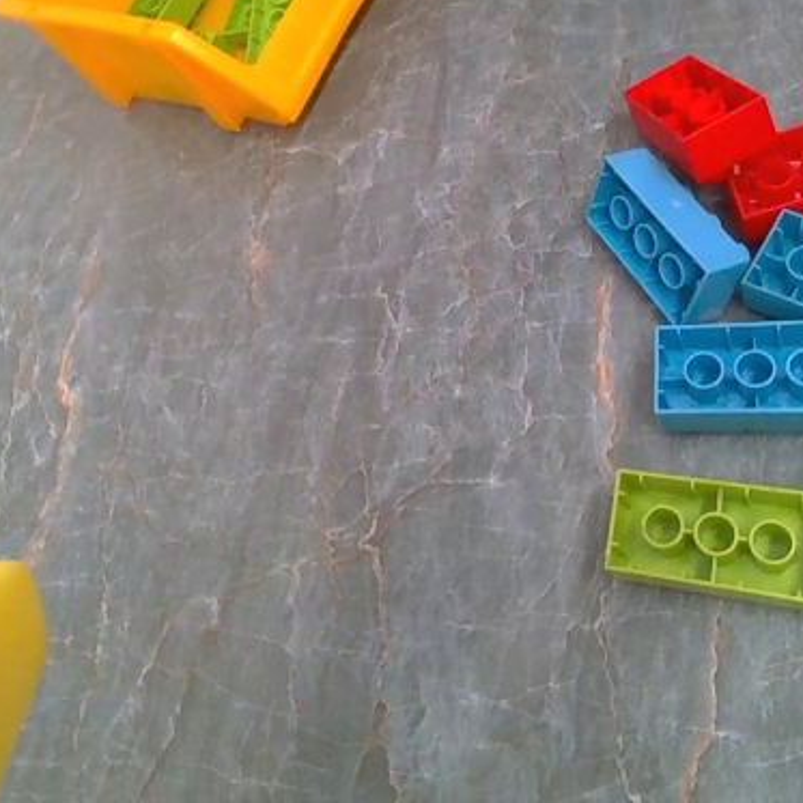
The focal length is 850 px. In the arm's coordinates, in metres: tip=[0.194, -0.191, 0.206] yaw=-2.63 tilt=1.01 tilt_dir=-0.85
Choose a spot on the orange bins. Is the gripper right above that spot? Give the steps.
Orange bins: pixel (190, 72)
Spot straight below the gripper: (675, 710)
Error right in the picture ≈ -0.184 m
Error up in the picture ≈ 0.273 m
Picture right, in the arm's axes = (cos(yaw), sin(yaw)) = (cos(-2.63), sin(-2.63)) = (-0.872, -0.490)
Picture up, in the arm's axes = (-sin(yaw), cos(yaw)) = (0.490, -0.872)
Move = error right · picture right + error up · picture up = -0.184 · (-0.872, -0.490) + 0.273 · (0.490, -0.872) = (0.294, -0.148) m
Target = tip + move = (0.194, -0.191) + (0.294, -0.148) = (0.488, -0.339) m
Distance to move = √(0.294² + (-0.148)²) = 0.329 m
Lined up (within 0.02 m)? 0.329 ≥ 0.02, so no
